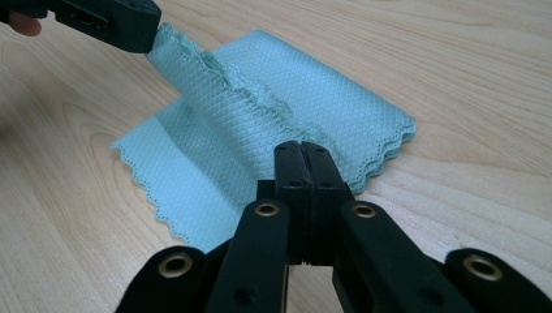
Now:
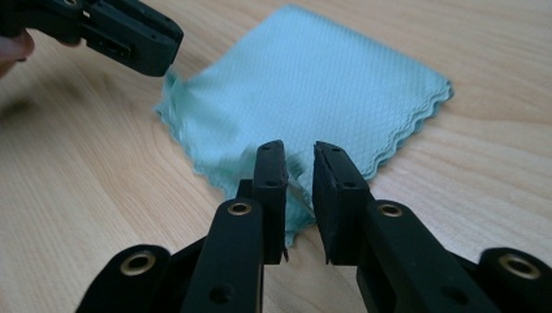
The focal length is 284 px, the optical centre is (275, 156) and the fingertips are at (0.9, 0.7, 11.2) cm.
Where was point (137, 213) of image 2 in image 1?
[96, 264]
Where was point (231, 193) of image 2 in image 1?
[194, 240]
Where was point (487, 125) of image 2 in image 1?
[445, 168]
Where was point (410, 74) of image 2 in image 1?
[380, 106]
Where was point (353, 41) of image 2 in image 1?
[320, 68]
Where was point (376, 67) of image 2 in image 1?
[348, 96]
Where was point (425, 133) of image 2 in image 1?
[386, 175]
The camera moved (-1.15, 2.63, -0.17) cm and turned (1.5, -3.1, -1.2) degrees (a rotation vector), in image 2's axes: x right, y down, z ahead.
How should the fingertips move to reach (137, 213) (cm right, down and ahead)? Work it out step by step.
Match in image 1: (96, 264)
Lens distortion: small
Without the rotation = (96, 264) rotated by (-1.5, 3.1, 1.2) degrees = (113, 265)
Parallax in y = 265 - 213 = 52 px
Pixels from centre = 265 - 156 = 109 px
Depth = (focal length * move down - pixels from centre * move ahead) / parallax = (284 * 2.63 - 109 * (-0.17)) / 52 = (746.92 - (-18.53)) / 52 = 765.45 / 52 = 14.7 cm
Right of the camera = (x - centre x) * depth / focal length = (137 - 275) * 14.7 / 284 = -7.1 cm
Down from the camera = (y - centre y) * depth / focal length = (213 - 156) * 14.7 / 284 = 3.0 cm
Offset = (right, down, depth) - fingertips = (-7.1, 3.0, 14.7) - (0.9, 0.7, 11.2) = (-8.0, 2.3, 3.5) cm
Would closing now pinch that exact spot? no
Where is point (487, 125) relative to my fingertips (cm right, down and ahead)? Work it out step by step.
Match in image 1: (445, 168)
Lens distortion: small
Without the rotation = (445, 168) rotated by (-1.5, 3.1, 1.2) degrees = (467, 180)
Parallax in y = 180 - 125 = 55 px
Pixels from centre = 180 - 156 = 24 px
Depth = (focal length * move down - pixels from centre * move ahead) / parallax = (284 * 2.63 - 24 * (-0.17)) / 55 = (746.92 - (-4.08)) / 55 = 751 / 55 = 13.7 cm
Right of the camera = (x - centre x) * depth / focal length = (487 - 275) * 13.7 / 284 = 10.2 cm
Down from the camera = (y - centre y) * depth / focal length = (125 - 156) * 13.7 / 284 = -1.5 cm
Offset = (right, down, depth) - fingertips = (10.2, -1.5, 13.7) - (0.9, 0.7, 11.2) = (9.3, -2.2, 2.5) cm
Would closing now pinch that exact spot? no
